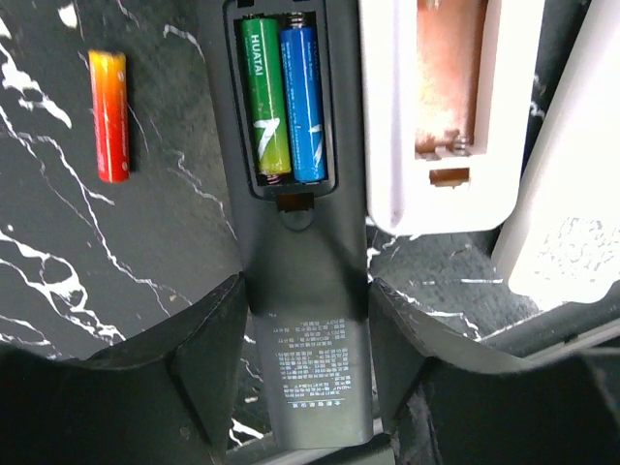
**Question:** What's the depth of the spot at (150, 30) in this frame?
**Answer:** 121 mm

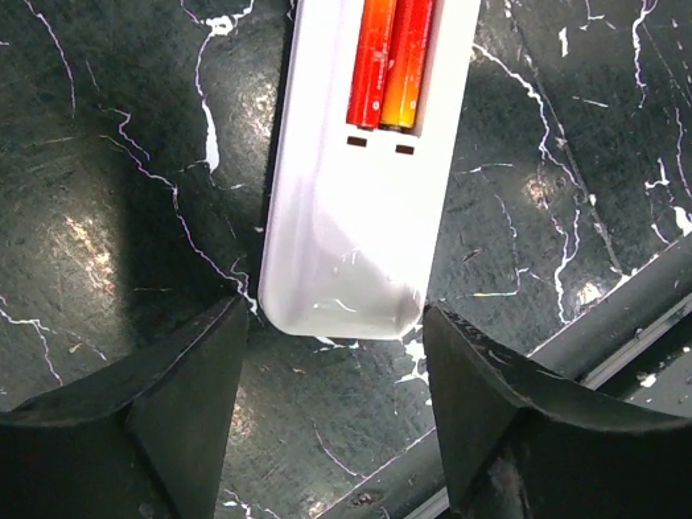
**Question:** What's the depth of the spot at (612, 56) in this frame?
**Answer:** 172 mm

